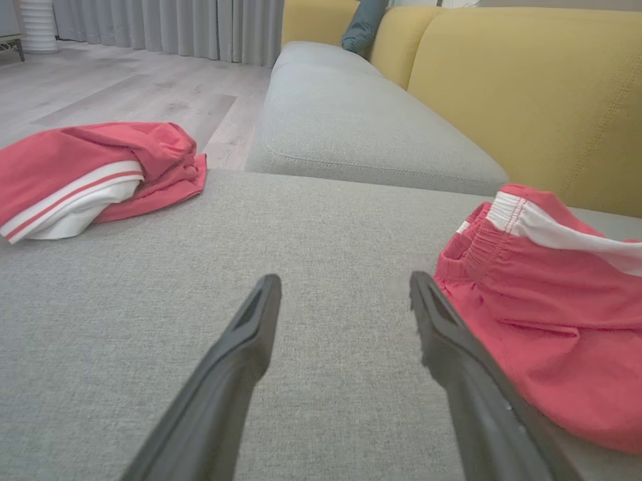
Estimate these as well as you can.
Prompt: The yellow backrest @ (572, 86) or the garment @ (584, 354), which one's closer?
Response: Comparing the garment @ (584, 354) with the yellow backrest @ (572, 86), the nearer to the camera is the garment.

Prompt: Which lies at a shorter distance from the camera: point (299, 49) or point (25, 329)?
Response: Checking point (299, 49) against point (25, 329), the one with less depth is point (25, 329).

Prompt: Which of the two, point (390, 77) or point (477, 403), is further from the camera?
Response: Of point (390, 77) and point (477, 403), the camera is farther from point (390, 77).

Prompt: Where along the depth axis is point (201, 31), counting from the camera? Roughly is fine.
Response: Seen from the camera, point (201, 31) lies at a depth of 326 cm.

Prompt: Camera-to-point (467, 384) range? Roughly is fine.
Response: The z-distance from the camera to point (467, 384) is 7 cm.

